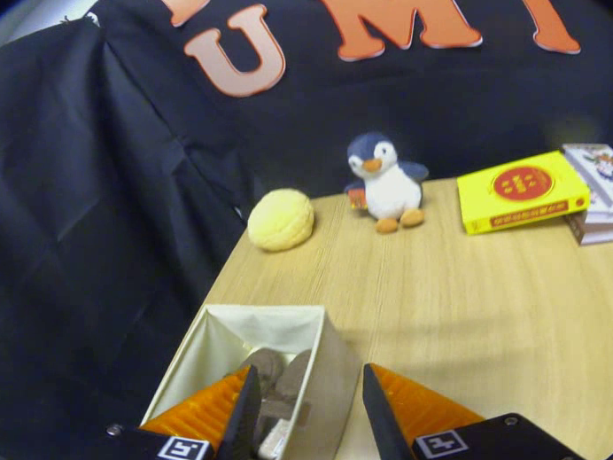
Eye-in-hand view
| the yellow round plush physical width (m) | 0.153 |
| depth at the yellow book (m) | 0.429 |
| the toy penguin camera range (m) | 0.550 |
| the yellow round plush depth (m) | 0.639 |
| the wooden table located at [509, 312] camera distance (m) | 0.357 |
